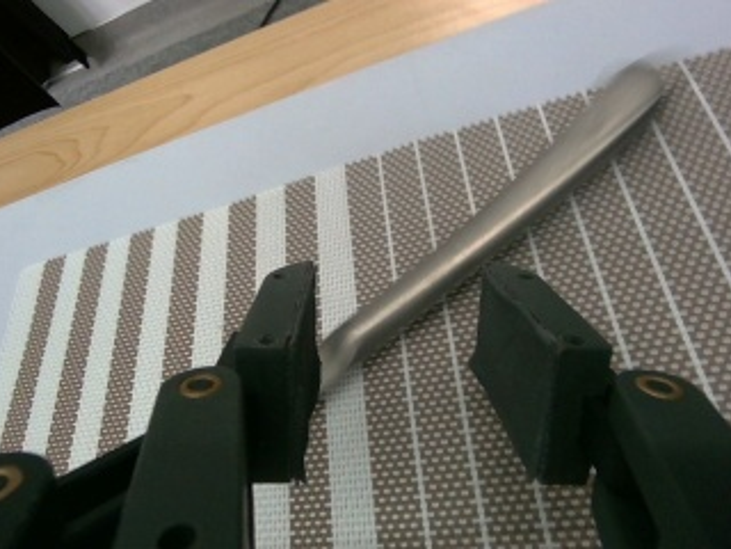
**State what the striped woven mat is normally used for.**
Protecting a table under dishes

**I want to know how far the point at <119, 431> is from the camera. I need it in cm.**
Approximately 15.7 cm.

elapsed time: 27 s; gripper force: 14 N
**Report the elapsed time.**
27 s

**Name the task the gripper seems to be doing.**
Picking up a metal utensil

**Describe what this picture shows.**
A black two-fingered gripper is positioned around a shiny metal utensil-like object lying on a brown and white striped woven mat.

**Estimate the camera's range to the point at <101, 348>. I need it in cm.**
Approximately 17.5 cm.

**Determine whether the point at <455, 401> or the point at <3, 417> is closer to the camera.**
Closer: the point at <455, 401>

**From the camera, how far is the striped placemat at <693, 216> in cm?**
It's roughly 12.4 cm from the lens.

